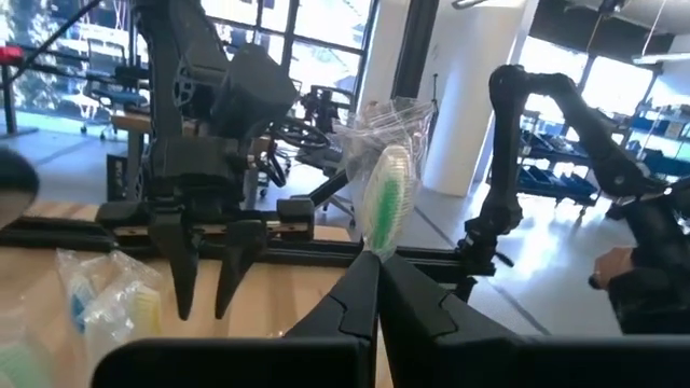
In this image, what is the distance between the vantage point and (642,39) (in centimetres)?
445.7

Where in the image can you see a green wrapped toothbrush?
(385, 199)

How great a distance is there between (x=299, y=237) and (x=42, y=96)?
456.9 cm

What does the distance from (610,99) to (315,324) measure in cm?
584.4

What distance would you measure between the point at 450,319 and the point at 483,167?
185.81 inches

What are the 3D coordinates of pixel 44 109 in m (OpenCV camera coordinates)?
(-3.142, -0.913, 3.585)

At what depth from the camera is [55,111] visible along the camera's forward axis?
3.603 meters

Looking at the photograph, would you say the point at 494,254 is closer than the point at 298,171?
Yes

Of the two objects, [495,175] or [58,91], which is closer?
[495,175]

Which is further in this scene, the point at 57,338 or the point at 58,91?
the point at 58,91

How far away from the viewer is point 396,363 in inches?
3.22

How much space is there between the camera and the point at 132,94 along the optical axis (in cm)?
337.2

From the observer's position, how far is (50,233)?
1.774 feet

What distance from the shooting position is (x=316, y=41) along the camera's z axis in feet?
13.201

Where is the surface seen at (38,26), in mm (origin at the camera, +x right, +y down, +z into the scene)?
(-3080, -1704, 3449)

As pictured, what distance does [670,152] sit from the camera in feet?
14.589

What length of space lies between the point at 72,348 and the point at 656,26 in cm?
630.6

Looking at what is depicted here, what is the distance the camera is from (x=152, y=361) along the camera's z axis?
0.035 meters
